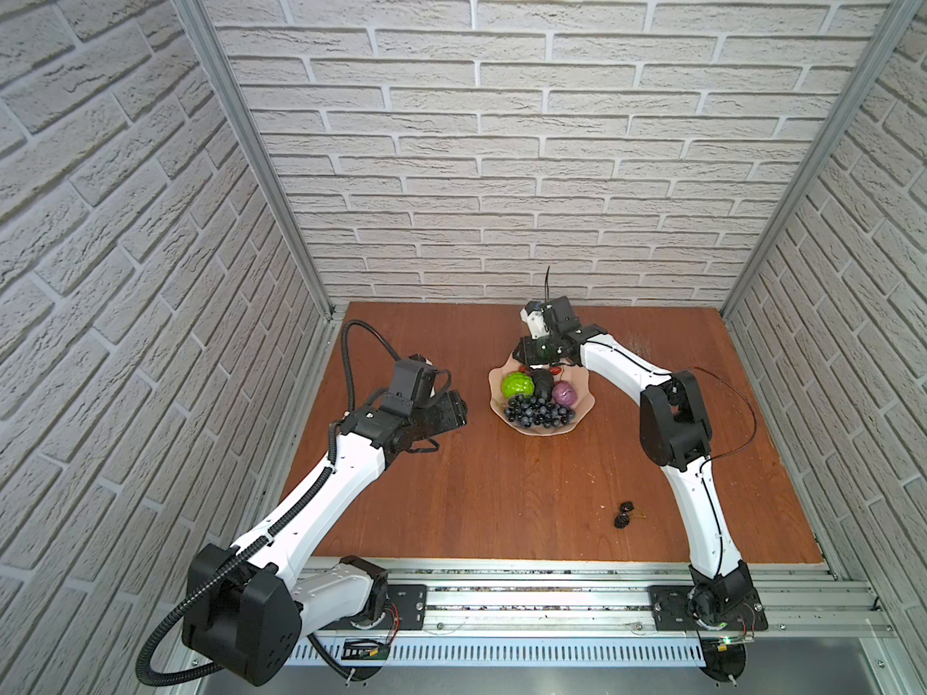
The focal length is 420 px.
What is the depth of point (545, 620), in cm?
74.7
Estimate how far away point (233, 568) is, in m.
0.391
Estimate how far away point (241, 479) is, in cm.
87.7
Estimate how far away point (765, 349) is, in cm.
110.8
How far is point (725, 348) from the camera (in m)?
1.179
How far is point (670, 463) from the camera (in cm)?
63.4
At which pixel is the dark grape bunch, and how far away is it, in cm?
(528, 412), 91.9 cm
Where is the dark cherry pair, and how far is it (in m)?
(622, 519), 0.836 m
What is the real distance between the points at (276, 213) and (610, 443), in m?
0.958
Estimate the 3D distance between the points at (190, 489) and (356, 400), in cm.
37.7
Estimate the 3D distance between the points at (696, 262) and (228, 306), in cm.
113.8
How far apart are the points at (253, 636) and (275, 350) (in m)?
0.741
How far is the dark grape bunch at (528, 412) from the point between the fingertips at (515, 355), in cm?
17.9
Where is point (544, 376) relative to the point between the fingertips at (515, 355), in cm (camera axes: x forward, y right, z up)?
-1.5, 6.9, -5.3
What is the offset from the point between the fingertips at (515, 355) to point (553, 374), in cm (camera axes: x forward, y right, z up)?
-0.2, 9.2, -4.8
